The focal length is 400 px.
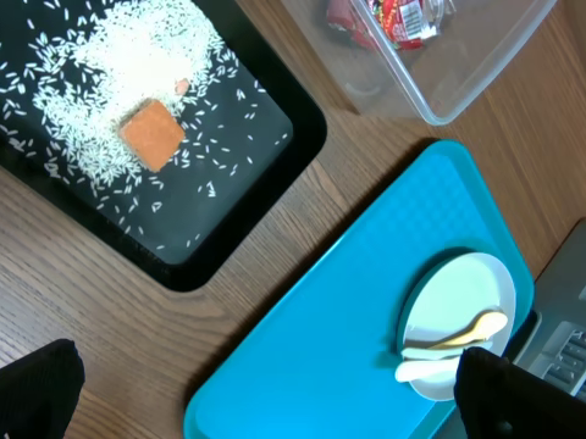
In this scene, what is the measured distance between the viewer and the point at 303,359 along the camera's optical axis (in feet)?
1.330

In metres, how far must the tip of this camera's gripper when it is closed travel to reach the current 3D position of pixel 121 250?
0.241

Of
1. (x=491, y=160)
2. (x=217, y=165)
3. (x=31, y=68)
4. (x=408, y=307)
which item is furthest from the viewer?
(x=491, y=160)

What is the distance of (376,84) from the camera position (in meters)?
0.323

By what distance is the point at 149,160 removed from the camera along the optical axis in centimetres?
28.1

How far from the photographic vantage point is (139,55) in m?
0.286

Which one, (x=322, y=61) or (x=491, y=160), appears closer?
(x=322, y=61)

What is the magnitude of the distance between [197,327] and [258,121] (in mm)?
189

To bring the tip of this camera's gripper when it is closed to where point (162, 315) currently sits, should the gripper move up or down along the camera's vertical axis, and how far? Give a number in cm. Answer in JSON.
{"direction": "down", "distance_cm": 4.8}

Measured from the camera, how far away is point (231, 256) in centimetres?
35.4

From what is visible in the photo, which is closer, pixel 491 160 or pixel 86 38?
pixel 86 38

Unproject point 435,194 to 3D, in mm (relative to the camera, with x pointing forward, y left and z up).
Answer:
(446, -156, 27)

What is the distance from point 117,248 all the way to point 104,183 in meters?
0.050

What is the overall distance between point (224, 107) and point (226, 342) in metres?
0.210

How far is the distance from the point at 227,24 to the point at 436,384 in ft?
1.513

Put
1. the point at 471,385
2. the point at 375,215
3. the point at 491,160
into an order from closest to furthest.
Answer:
1. the point at 471,385
2. the point at 375,215
3. the point at 491,160

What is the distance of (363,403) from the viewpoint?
1.496 feet

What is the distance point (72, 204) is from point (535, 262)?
57.2 centimetres

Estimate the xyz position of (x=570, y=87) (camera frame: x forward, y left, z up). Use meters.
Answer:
(0.527, -0.357, 0.170)

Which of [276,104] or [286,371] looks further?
[286,371]

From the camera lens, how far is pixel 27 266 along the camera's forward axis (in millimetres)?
279

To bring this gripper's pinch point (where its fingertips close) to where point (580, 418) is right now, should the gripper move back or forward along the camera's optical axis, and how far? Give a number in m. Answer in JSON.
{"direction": "back", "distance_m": 0.031}

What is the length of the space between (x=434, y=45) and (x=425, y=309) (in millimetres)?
285

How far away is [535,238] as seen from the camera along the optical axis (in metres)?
0.551

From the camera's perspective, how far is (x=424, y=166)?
431mm

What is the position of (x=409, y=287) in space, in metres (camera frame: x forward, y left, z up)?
(0.454, -0.131, -0.076)

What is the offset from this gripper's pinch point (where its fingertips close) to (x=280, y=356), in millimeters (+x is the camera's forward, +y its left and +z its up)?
(297, 7, -102)
